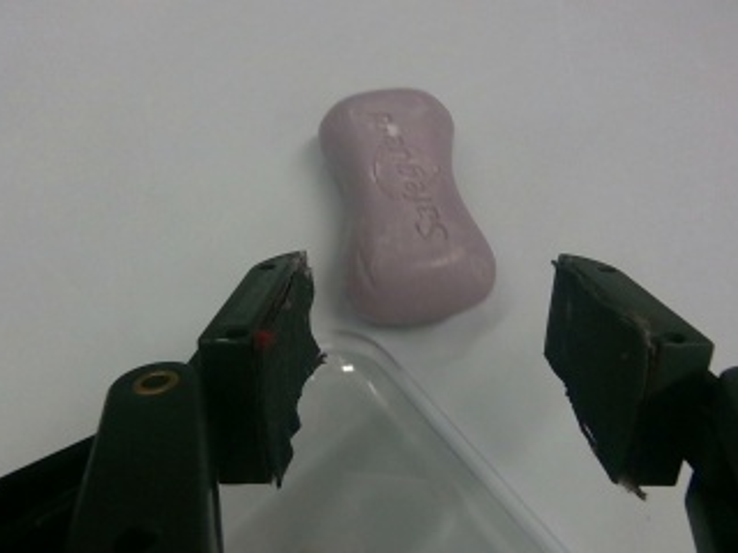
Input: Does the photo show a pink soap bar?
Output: yep
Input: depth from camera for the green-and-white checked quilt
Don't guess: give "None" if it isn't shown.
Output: None
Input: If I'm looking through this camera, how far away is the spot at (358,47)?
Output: I'd estimate 23.7 centimeters.
